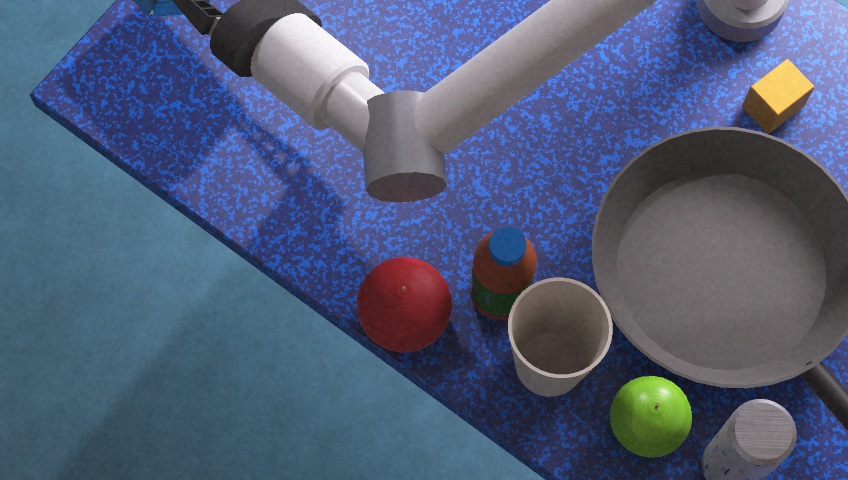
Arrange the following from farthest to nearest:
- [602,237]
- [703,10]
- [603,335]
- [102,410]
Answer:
[102,410] > [703,10] > [602,237] > [603,335]

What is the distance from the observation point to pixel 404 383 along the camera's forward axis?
205.6cm

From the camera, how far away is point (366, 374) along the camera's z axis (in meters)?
2.059

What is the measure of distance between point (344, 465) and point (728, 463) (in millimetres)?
811

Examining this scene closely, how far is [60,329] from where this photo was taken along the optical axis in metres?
2.077

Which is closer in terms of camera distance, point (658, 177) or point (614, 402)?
point (614, 402)

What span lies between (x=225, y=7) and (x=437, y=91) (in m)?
0.363

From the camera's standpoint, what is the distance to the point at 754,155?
57.22 inches

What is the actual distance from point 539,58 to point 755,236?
33.7cm

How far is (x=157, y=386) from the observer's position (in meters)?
2.052

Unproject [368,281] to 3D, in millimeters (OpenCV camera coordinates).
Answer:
(-47, 35, 1372)

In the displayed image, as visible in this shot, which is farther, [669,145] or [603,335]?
[669,145]

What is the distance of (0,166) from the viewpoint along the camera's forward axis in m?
2.152

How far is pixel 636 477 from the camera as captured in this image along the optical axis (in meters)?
1.380

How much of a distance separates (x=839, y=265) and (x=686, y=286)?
0.135 m

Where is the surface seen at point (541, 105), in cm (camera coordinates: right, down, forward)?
(10.9, -12.4, 149.6)

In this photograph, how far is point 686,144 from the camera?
144.6 cm
